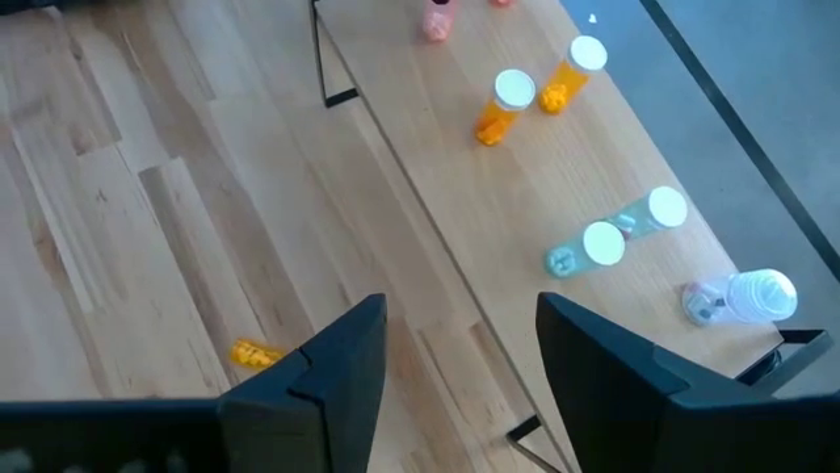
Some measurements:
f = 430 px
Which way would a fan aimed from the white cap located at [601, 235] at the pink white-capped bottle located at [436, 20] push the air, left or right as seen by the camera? left
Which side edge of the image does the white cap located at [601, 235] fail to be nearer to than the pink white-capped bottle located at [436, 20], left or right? left
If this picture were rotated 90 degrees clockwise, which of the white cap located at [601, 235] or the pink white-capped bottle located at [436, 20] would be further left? the white cap
